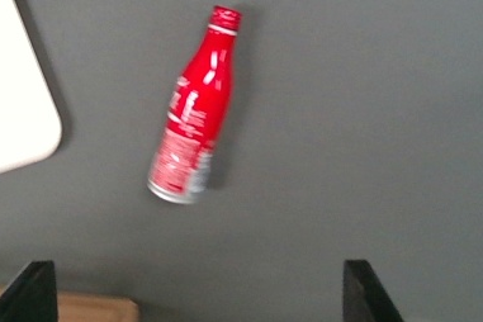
- Width of the coke bottle please.
- 51 mm
- Work out how far the coke bottle is from the camera's viewpoint.
- 430 mm
- What would a ruler say the coke bottle is, lengthwise?
- 185 mm
